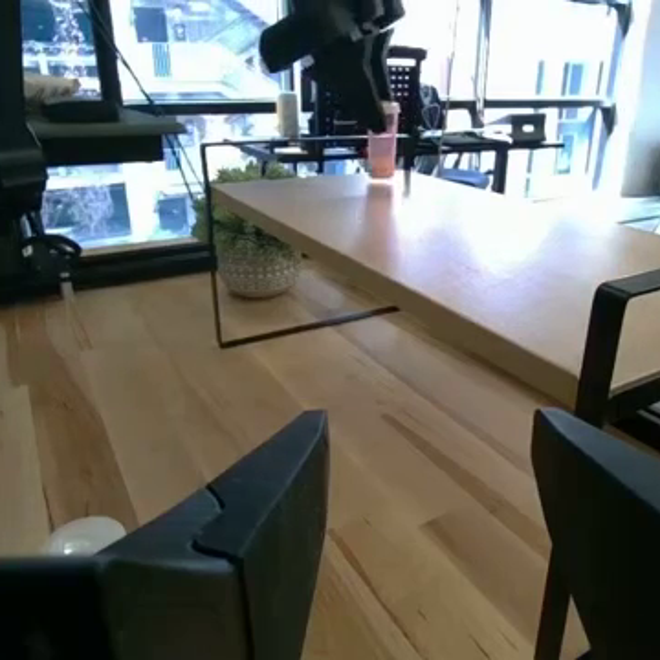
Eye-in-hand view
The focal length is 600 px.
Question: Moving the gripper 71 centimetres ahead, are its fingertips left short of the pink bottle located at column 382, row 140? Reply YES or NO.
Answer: NO

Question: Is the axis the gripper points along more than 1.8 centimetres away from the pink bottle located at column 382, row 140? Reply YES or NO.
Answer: YES

